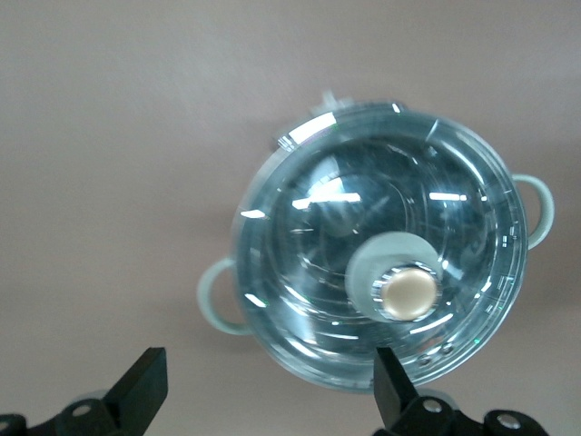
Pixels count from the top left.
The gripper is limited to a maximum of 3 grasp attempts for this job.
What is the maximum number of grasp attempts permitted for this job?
3 grasp attempts
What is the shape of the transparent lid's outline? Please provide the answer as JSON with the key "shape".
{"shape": "round"}
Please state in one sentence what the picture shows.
The picture shows a pot with a transparent lid and two pale handles on a plain beige surface, with dark gripper fingers at the lower edge.
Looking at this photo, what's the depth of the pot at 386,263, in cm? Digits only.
24.7
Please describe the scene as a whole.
A round vessel with a clear, reflective cover and a cream-coloured knob rests on a plain, beige surface. It has a pale loop handle on each of two opposite sides. Two black gripper fingers extend into view from the bottom of the image.
